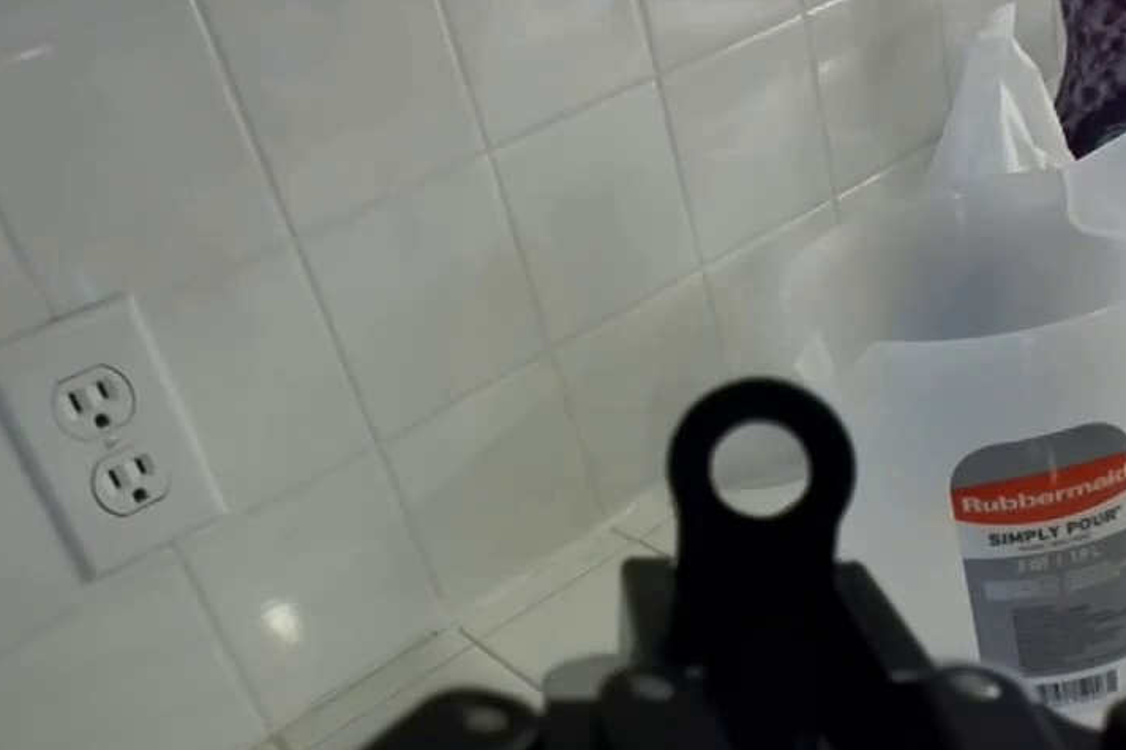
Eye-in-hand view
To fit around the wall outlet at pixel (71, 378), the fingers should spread 6.8 centimetres.
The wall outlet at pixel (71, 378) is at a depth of 49.6 centimetres.
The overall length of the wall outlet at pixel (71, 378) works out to 11.1 centimetres.
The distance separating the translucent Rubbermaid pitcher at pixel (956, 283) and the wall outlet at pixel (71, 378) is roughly 36.0 centimetres.
